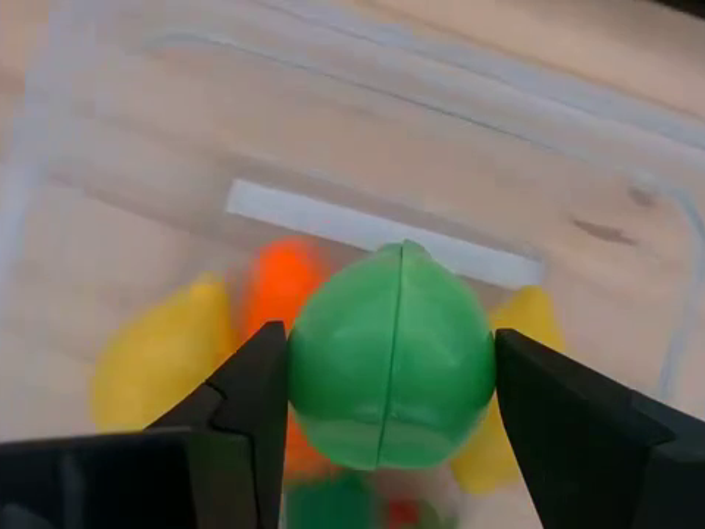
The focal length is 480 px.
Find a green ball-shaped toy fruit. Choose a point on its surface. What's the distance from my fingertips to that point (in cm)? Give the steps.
Where the fingertips would meet: at (396, 349), depth ~ 10.9 cm
Green ball-shaped toy fruit: at (391, 346), depth ~ 9.3 cm
Ahead = object depth - fingertip depth = 9.3 - 10.9 = -1.6 cm
Right of the fingertips ~ -0.2 cm
Down from the fingertips ~ -0.3 cm
Total distance = sqrt(ahead**2 + right**2 + down**2) = sqrt((-1.6)**2 + (-0.2)**2 + (-0.3)**2) = 1.6 cm
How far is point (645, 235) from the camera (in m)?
0.172
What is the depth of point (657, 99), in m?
0.172
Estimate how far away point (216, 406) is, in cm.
6.8
